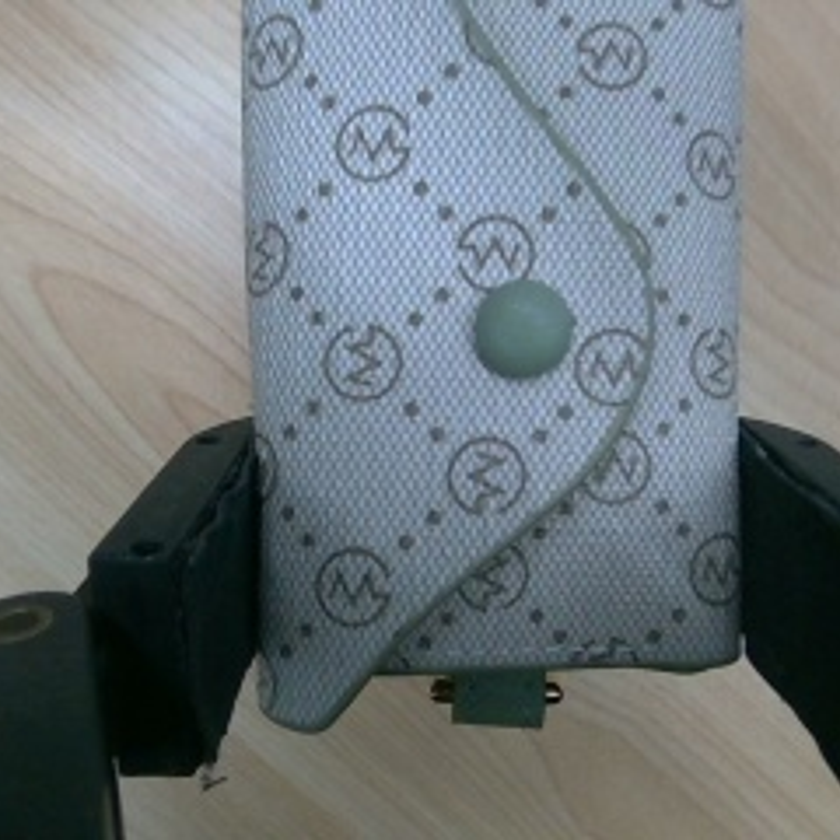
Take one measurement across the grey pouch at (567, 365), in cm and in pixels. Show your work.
Physical size ≈ 5.5 cm
Edge pixels: (257, 365), (736, 365)
Size in pixels = 736 - 257 = 479 px
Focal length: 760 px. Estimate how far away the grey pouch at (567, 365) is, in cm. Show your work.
Distance = focal length · physical size / size in pixels = 760 · 5.5 / 479 = 8.7 cm
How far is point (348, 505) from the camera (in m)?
0.085
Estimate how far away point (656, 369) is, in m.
0.085
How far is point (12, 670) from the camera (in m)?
0.060
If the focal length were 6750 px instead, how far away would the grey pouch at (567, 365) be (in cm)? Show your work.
Distance = focal length · physical size / size in pixels = 6750 · 5.5 / 479 = 77.5 cm
